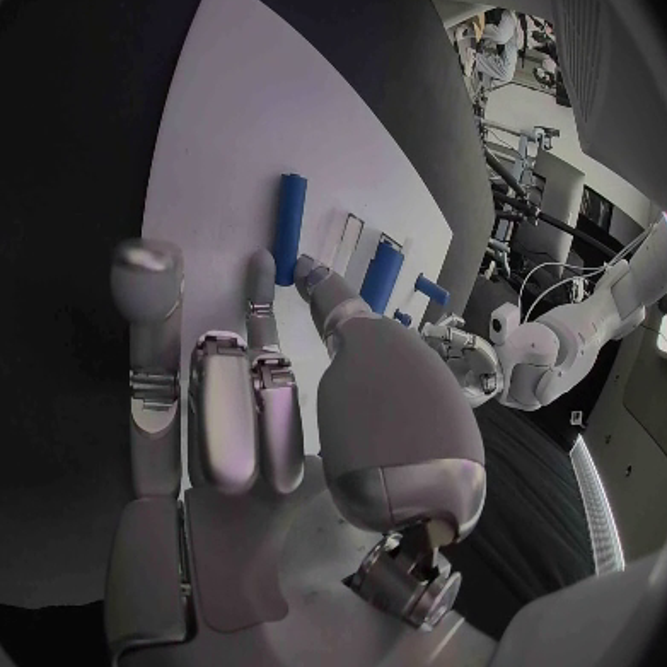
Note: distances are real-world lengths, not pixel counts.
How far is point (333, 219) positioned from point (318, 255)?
0.023 m

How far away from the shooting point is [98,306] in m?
0.070

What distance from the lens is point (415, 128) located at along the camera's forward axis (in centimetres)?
17.9

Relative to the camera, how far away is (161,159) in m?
0.067

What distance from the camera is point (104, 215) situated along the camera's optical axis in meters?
0.060

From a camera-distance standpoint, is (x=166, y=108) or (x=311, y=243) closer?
(x=166, y=108)

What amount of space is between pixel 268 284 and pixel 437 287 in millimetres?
211

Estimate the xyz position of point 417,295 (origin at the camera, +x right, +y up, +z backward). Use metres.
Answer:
(0.115, 0.040, -0.304)

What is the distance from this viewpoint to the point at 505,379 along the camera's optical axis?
0.939 feet

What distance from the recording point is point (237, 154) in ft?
0.296

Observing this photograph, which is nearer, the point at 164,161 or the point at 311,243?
the point at 164,161

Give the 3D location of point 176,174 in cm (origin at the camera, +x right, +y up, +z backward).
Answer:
(-6.6, 5.6, -7.4)

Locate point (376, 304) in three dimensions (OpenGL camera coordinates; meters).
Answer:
(0.034, 0.018, -0.179)

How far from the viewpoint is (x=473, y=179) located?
345mm

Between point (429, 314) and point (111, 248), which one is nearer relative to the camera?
point (111, 248)

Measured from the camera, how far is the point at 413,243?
0.247m

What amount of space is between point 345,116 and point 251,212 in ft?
0.263

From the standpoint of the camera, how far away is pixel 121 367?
8.9 cm

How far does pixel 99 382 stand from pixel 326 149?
0.172m

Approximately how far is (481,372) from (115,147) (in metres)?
0.404

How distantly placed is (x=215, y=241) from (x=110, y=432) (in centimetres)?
11.8

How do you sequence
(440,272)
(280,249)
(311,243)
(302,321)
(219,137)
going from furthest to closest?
1. (440,272)
2. (302,321)
3. (311,243)
4. (280,249)
5. (219,137)

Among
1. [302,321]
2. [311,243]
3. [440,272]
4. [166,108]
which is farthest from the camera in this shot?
[440,272]
